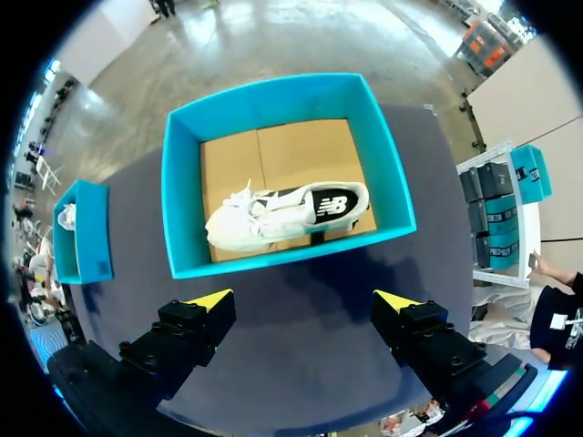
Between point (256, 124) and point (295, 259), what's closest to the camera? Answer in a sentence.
Point (295, 259) is closest.
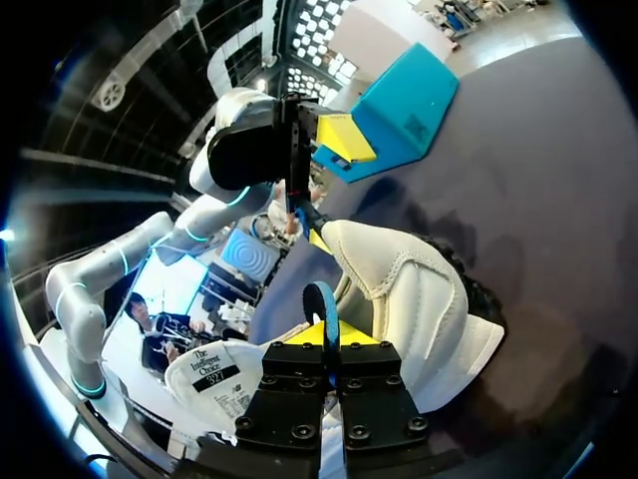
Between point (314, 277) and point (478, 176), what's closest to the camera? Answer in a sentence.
Point (478, 176) is closest.
